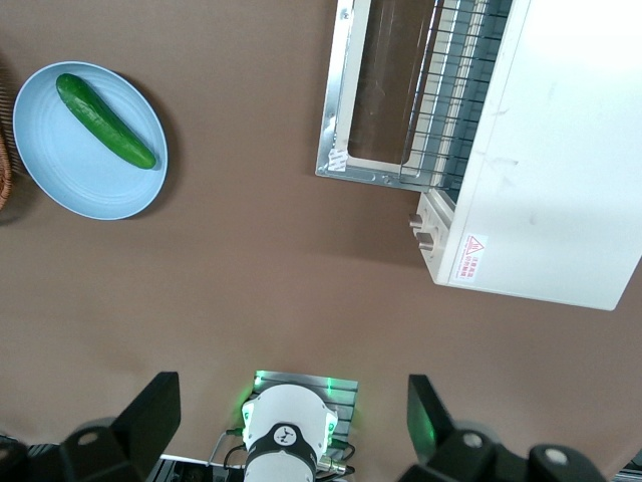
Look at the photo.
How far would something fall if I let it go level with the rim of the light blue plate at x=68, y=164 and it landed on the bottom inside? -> around 2.0 centimetres
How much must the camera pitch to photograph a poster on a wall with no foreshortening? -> around 68°
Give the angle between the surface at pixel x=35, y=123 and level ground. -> around 26°
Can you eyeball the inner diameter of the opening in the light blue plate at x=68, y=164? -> around 20.8 centimetres
